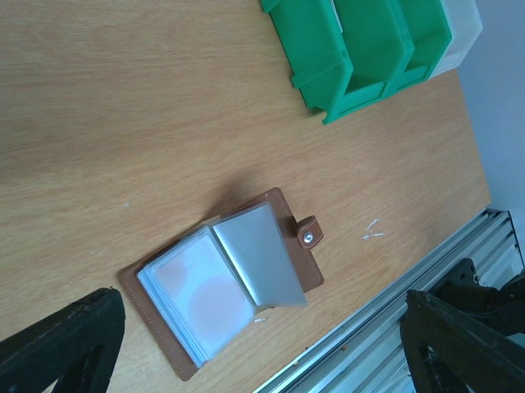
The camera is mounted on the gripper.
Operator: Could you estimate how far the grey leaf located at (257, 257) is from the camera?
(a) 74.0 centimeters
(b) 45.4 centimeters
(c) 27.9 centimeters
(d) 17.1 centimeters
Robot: c
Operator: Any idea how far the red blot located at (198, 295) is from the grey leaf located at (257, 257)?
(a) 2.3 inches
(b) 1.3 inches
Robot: a
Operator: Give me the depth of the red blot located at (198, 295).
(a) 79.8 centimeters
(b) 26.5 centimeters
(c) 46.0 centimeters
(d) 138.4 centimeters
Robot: b
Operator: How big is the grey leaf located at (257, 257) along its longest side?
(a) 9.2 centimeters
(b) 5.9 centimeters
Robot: a
